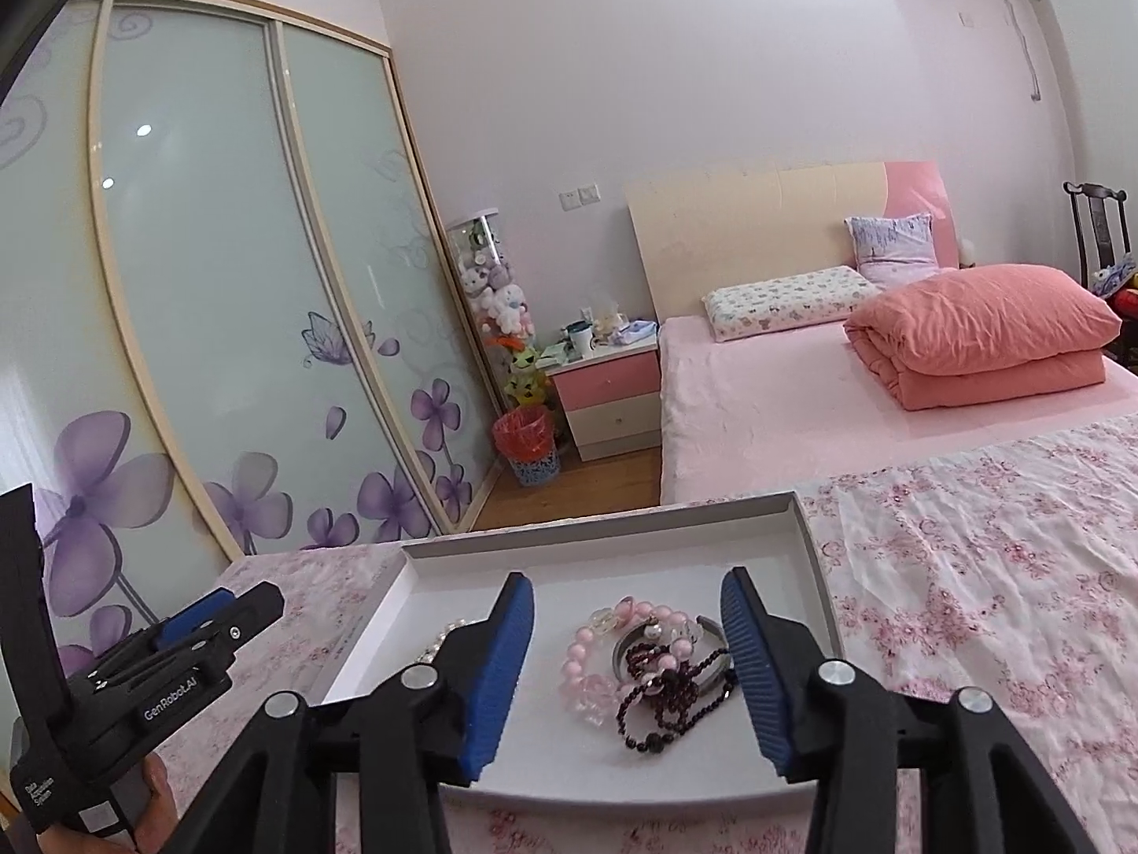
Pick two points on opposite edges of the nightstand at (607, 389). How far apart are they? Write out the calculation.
Real size ~ 46.1 cm
Edges: (599, 347), (621, 453)
Size in the image = sqrt((621 - 599)**2 + (453 - 347)**2) = 108 px
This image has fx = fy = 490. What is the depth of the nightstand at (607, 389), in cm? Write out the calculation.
Depth = focal length * real size / size in the image = 490 * 46.1 / 108 = 209.2 cm
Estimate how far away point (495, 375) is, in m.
2.250
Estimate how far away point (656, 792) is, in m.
0.191
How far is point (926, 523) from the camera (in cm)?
29.5
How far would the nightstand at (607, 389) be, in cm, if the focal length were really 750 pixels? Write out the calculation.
Depth = focal length * real size / size in the image = 750 * 46.1 / 108 = 320.1 cm
